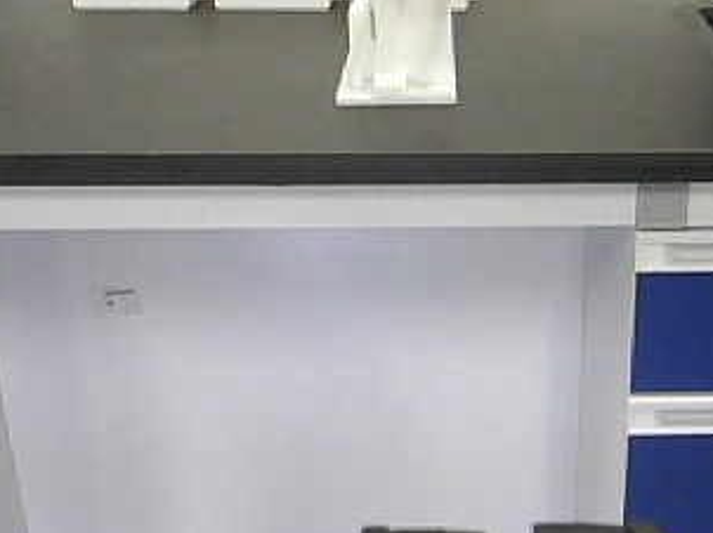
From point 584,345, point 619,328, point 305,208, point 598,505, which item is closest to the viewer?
point 305,208

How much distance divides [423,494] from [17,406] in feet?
1.53

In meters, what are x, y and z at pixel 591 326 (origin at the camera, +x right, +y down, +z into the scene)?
(0.239, 0.062, 1.174)

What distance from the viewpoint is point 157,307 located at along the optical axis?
4.278 feet

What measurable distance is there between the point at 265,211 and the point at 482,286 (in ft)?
1.41

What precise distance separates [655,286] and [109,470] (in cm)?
75.3

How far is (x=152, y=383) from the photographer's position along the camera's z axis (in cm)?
134.3

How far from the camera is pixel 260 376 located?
1.32 metres

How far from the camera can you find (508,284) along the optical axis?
1.25m

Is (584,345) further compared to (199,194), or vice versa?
(584,345)

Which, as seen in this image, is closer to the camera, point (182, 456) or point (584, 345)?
point (584, 345)

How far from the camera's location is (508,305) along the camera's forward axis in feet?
4.14

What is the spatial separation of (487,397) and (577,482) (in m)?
0.14

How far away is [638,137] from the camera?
86.4cm

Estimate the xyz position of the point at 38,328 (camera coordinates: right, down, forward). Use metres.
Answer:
(-0.342, 0.069, 1.333)

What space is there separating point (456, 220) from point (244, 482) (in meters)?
0.62

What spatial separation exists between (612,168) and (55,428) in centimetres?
79.7

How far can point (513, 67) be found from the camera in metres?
1.08

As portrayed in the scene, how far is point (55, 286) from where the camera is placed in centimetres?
131.0

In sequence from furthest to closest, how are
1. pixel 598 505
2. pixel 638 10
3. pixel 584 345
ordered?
pixel 638 10, pixel 584 345, pixel 598 505

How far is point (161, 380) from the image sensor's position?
134.0 centimetres

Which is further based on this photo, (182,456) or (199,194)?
(182,456)

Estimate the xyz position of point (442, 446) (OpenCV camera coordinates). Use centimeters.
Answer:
(9.8, 20.8, 133.4)
